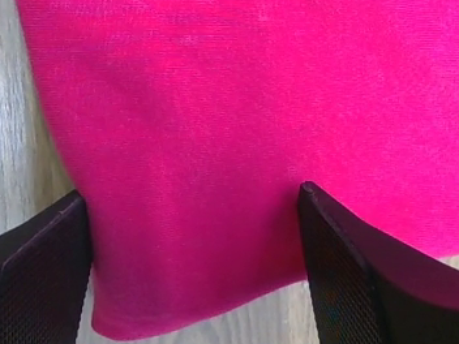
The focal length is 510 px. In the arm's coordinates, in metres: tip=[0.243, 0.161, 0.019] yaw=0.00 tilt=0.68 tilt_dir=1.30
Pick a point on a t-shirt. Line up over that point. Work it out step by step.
T-shirt: pixel (316, 7)
Where the gripper would land: (194, 194)
Gap right in the picture ≈ 0.036 m
Gap up in the picture ≈ 0.053 m
Picture right, in the arm's axes = (cos(yaw), sin(yaw)) = (cos(0.00), sin(0.00)) = (1.000, 0.000)
Picture up, in the arm's axes = (-sin(yaw), cos(yaw)) = (0.000, 1.000)
Move = gap right × picture right + gap up × picture up = 0.036 × (1.000, 0.000) + 0.053 × (0.000, 1.000) = (0.036, 0.053) m
Target = tip + move = (0.243, 0.161) + (0.036, 0.053) = (0.279, 0.214) m
Distance to move = √(0.036² + 0.053²) = 0.064 m
Lined up before the move (within 0.02 m)? 0.064 ≥ 0.02, so no
